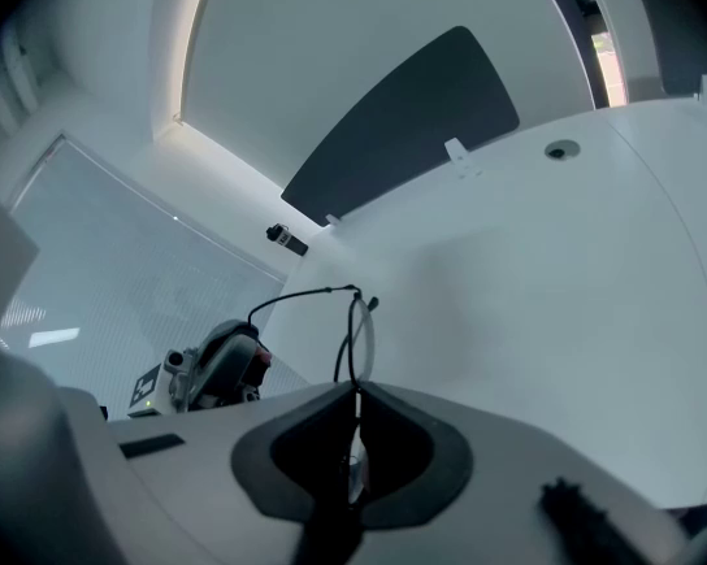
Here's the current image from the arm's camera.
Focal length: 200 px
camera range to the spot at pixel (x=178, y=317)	0.739 meters
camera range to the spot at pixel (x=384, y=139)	0.434 meters
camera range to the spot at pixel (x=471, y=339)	0.222 meters
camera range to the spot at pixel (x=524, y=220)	0.227 meters
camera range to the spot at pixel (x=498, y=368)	0.181 meters
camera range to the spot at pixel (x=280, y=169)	0.875 meters
